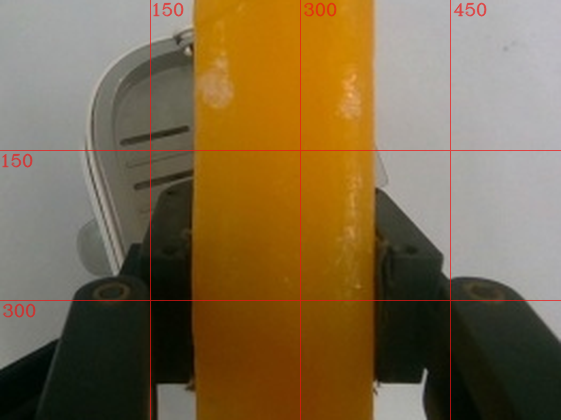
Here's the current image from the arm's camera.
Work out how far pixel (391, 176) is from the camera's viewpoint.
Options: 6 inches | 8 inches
8 inches
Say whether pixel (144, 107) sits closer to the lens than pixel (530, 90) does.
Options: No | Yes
Yes
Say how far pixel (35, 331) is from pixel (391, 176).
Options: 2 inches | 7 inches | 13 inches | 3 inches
7 inches
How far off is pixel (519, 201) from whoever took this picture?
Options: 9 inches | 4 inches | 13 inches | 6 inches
9 inches
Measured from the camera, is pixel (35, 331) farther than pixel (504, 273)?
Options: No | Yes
No
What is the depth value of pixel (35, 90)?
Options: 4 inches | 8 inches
8 inches
